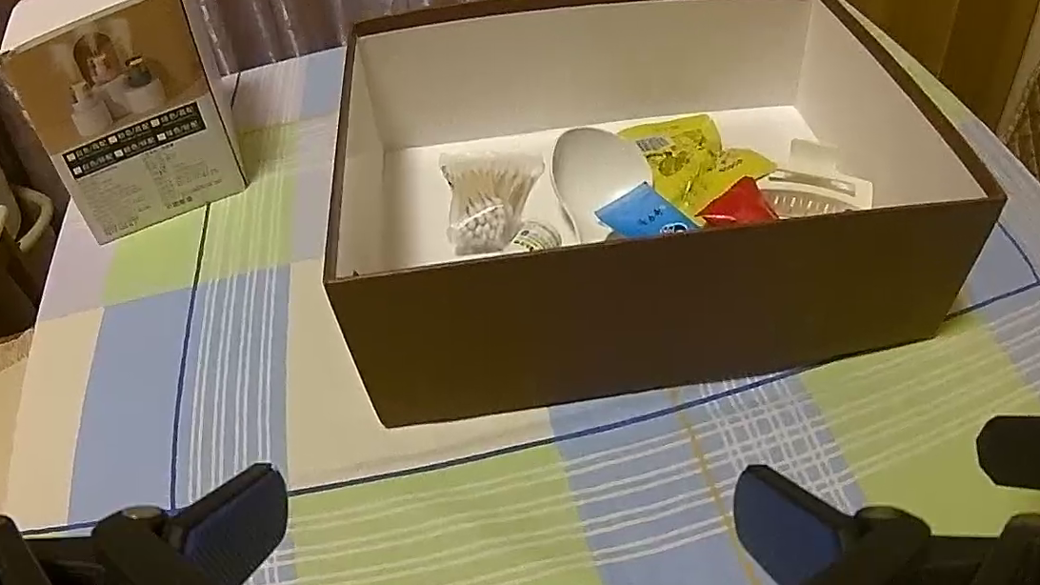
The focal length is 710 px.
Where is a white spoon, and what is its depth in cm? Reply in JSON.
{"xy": [596, 164], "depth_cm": 46.8}
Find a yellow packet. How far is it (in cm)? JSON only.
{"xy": [680, 151], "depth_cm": 49.5}
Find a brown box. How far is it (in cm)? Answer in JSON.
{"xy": [442, 335], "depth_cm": 32.8}
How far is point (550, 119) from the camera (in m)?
0.533
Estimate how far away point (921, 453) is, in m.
0.342
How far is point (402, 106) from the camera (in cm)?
51.0
